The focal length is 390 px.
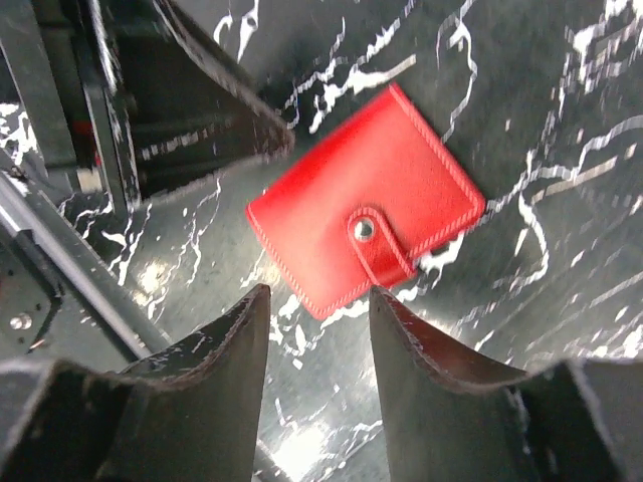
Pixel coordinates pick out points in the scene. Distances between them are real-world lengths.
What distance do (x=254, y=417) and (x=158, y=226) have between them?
18.9cm

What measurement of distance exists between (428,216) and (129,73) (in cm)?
13.6

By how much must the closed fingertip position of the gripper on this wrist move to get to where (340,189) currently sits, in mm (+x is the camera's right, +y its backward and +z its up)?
(9, -54, 48)

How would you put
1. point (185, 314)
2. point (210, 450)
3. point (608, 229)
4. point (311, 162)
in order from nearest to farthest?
point (210, 450), point (608, 229), point (311, 162), point (185, 314)

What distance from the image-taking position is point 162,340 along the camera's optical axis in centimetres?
27.7

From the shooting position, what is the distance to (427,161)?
0.188 m

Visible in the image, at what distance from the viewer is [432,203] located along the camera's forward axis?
189 mm

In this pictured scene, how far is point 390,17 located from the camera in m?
0.195

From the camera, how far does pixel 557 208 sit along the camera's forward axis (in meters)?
0.177

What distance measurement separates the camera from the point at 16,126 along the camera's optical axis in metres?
0.309

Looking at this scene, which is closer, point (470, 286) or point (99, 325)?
point (470, 286)

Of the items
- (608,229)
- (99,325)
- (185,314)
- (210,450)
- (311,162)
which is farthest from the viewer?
(99,325)

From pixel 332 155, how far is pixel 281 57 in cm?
6.6

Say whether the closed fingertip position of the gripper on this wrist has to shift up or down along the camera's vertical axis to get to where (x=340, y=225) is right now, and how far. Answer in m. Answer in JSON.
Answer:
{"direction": "up", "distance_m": 0.030}

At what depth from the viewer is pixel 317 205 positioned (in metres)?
0.209

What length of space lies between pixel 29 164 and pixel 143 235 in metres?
0.128

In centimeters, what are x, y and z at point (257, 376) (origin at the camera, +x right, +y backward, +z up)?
(-2.0, -11.8, -3.9)

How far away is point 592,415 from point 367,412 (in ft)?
0.683

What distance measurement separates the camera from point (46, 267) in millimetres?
314

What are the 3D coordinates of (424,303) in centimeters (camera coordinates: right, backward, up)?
(5.1, -20.4, -3.0)

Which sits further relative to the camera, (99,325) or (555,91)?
(99,325)

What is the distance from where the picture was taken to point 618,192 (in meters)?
0.168

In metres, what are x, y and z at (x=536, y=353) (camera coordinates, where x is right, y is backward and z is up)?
(0.101, -0.187, -0.052)

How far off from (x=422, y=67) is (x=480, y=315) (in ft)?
0.412

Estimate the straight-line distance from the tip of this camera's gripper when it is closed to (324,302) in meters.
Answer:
0.067

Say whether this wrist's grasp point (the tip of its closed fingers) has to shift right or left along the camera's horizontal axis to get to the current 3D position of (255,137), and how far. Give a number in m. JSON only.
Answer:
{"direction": "left", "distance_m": 0.029}

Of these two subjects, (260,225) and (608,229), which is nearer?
(608,229)
